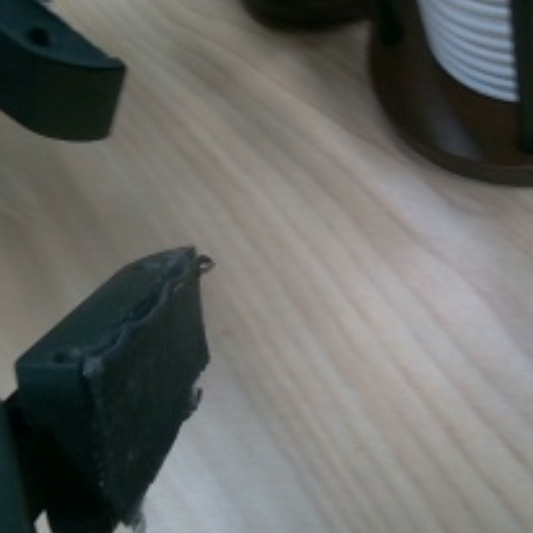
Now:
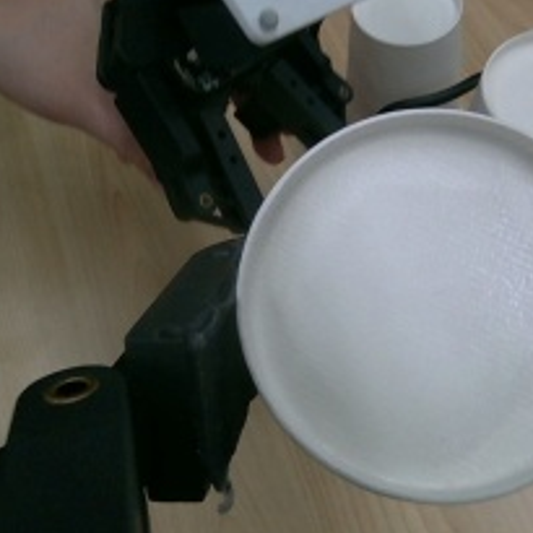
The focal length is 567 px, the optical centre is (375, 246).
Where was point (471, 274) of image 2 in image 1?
out of view
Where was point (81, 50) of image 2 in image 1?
out of view
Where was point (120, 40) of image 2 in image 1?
out of view
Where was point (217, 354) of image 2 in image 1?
on the gripper
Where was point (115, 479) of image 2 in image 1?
on the gripper
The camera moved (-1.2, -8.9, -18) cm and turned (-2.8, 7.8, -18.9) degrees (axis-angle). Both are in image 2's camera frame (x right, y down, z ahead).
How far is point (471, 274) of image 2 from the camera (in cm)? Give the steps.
Same point in image 1: out of view, so can't triangulate
Depth by eye ≈ 8.3 cm
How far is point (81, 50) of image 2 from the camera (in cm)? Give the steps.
Same point in image 1: out of view, so can't triangulate
Depth by eye ≈ 23.2 cm
